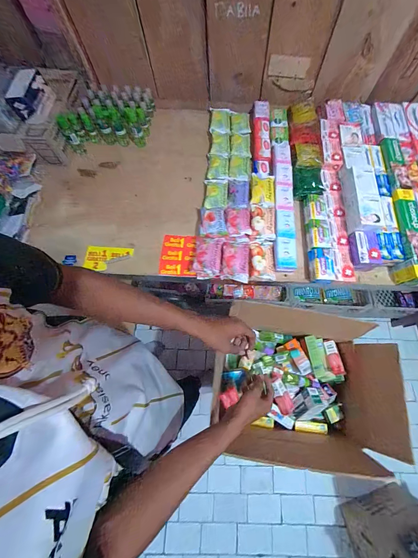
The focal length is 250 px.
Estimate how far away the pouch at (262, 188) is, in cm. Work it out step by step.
Edges: (267, 176), (267, 207)
Physical span ≈ 8.8 cm
Apparent span = 207 − 176 = 31 px
Depth = focal length × physical span / apparent span = 250 × 8.8 / 31 = 71.0 cm
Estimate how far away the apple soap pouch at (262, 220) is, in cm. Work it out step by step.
Edges: (262, 206), (262, 239)
Physical span ≈ 8.9 cm
Apparent span = 239 − 206 = 33 px
Depth = focal length × physical span / apparent span = 250 × 8.9 / 33 = 67.4 cm
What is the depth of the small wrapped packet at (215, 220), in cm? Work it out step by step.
Edges: (198, 230), (227, 230)
Physical span ≈ 7.5 cm
Apparent span = 227 − 198 = 29 px
Depth = focal length × physical span / apparent span = 250 × 7.5 / 29 = 64.7 cm
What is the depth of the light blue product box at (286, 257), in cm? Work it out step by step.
Edges: (285, 237), (286, 273)
Physical span ≈ 9.2 cm
Apparent span = √((286 − 285)² + (273 − 237)²) = 36 px
Depth = focal length × physical span / apparent span = 250 × 9.2 / 36 = 63.9 cm
